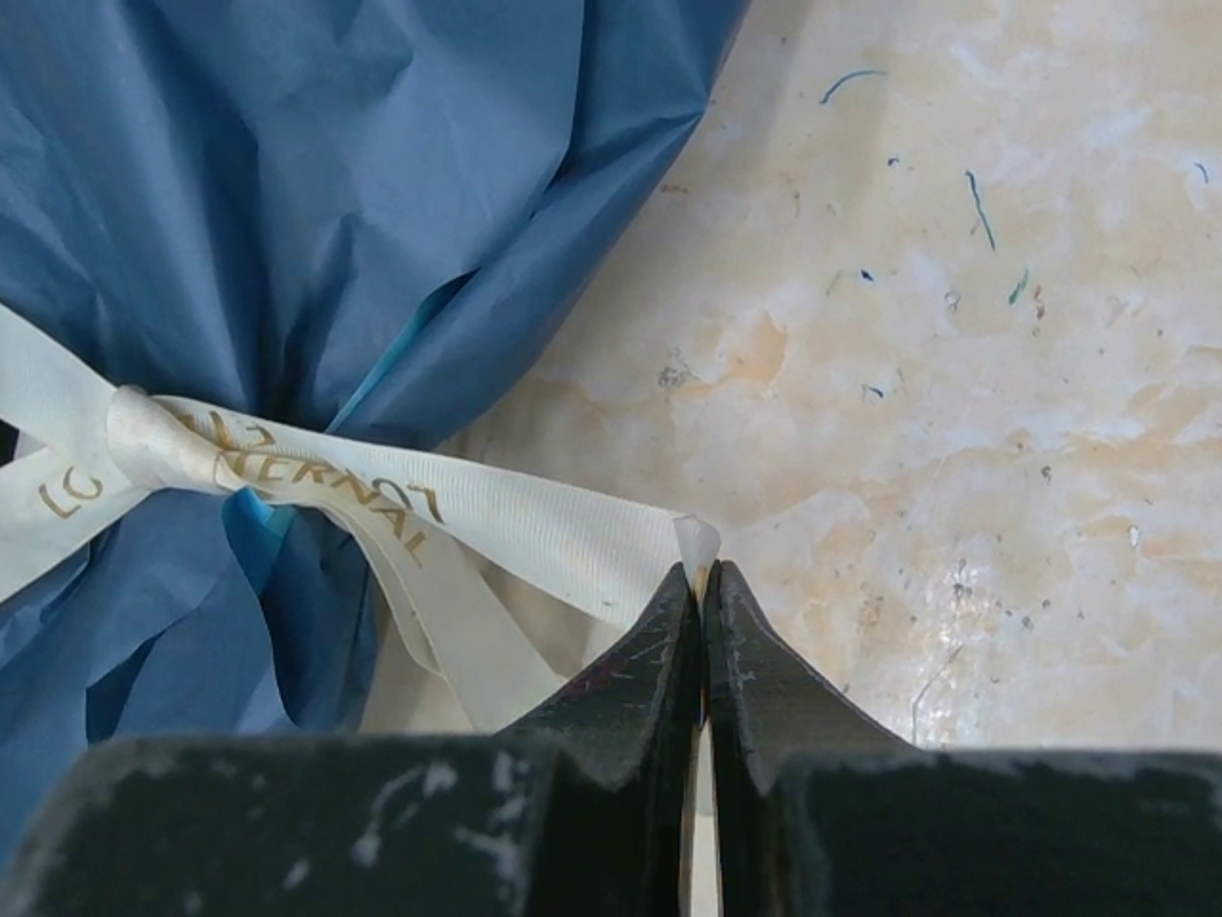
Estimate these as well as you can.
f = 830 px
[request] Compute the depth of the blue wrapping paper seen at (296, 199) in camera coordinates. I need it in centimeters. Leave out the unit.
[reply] 19.0
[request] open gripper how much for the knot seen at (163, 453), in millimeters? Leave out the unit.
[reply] 28
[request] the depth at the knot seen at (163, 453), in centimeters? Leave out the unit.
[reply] 17.5
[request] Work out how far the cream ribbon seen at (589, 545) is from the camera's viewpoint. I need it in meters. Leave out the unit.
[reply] 0.166
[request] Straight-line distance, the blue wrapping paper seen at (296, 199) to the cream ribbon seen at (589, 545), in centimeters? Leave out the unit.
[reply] 10.8
